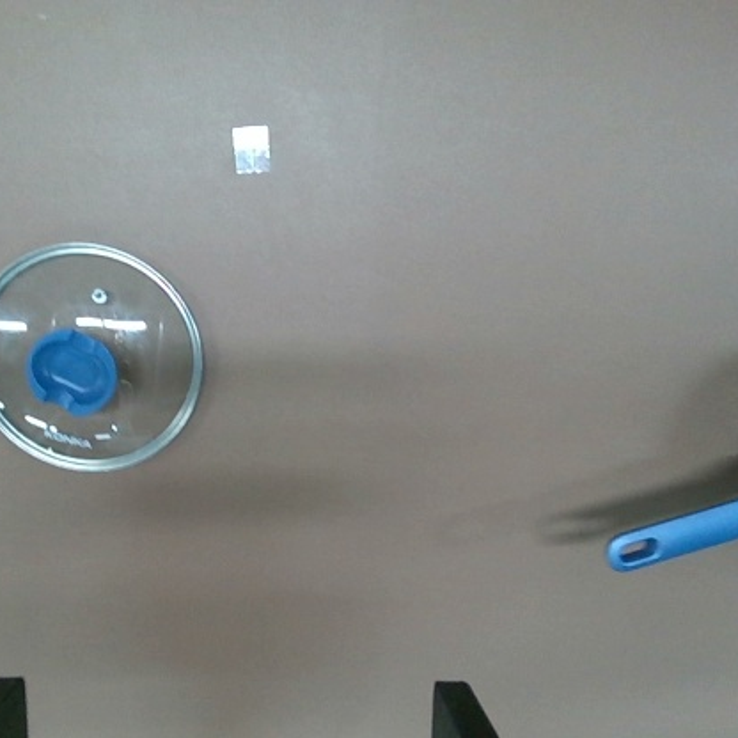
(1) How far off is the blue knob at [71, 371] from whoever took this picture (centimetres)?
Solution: Somewhere near 46.5 cm.
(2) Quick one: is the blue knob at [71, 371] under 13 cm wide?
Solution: yes
